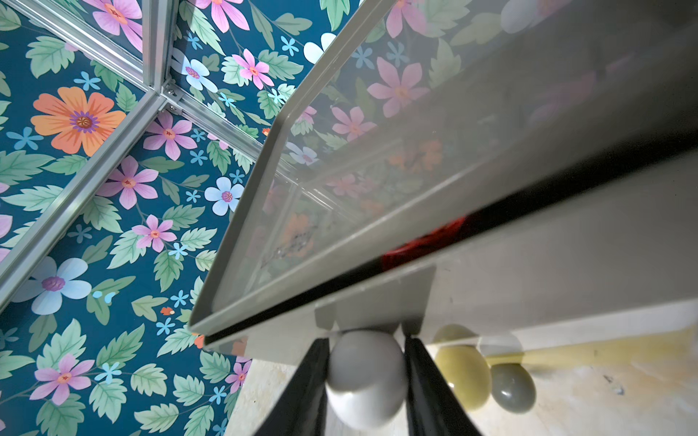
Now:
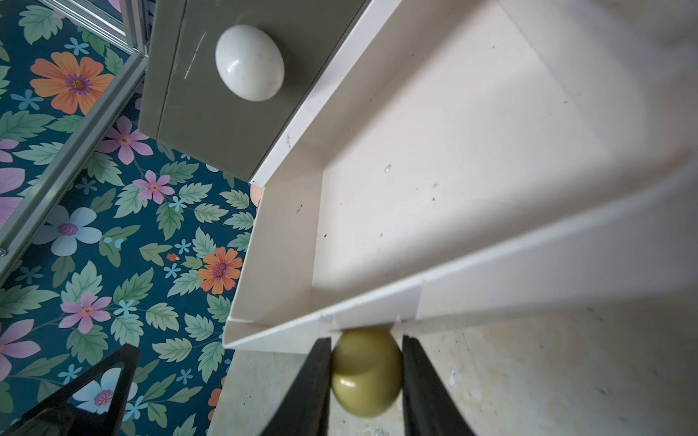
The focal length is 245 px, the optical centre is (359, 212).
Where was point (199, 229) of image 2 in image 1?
[198, 278]
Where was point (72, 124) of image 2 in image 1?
[72, 165]
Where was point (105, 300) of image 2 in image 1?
[86, 364]
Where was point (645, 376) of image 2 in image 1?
out of view
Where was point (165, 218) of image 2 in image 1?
[163, 268]
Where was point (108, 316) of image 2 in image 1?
[88, 383]
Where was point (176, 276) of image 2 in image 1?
[168, 332]
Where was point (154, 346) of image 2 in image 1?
[136, 414]
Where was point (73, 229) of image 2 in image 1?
[60, 283]
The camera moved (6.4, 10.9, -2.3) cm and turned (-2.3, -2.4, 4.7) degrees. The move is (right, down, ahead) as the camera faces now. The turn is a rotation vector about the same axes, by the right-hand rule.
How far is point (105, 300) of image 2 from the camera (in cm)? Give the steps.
Same point in image 1: (86, 364)
Lens distortion: small, but non-square pixels can throw off triangulation
Depth ~ 49.0 cm
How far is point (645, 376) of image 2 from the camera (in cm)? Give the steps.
Same point in image 1: out of view, so can't triangulate
Depth ~ 10.4 cm
